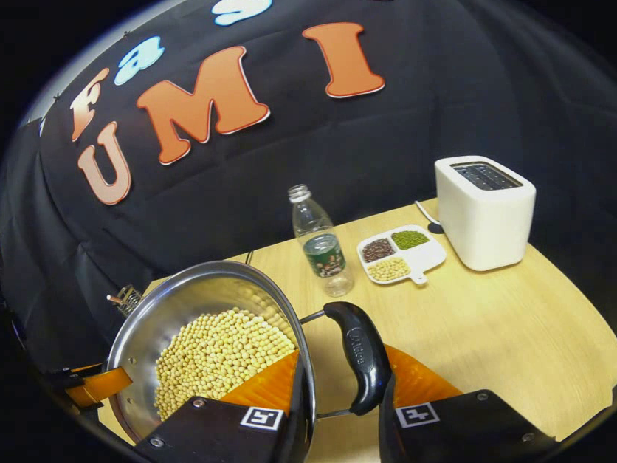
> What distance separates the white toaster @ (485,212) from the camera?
About 9.8 inches from the camera.
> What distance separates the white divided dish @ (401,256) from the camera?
About 15.8 inches from the camera.
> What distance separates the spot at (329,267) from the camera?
About 14.1 inches from the camera.
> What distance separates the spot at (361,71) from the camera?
About 18.0 inches from the camera.
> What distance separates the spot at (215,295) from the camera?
About 9.1 inches from the camera.
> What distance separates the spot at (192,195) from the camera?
About 24.5 inches from the camera.
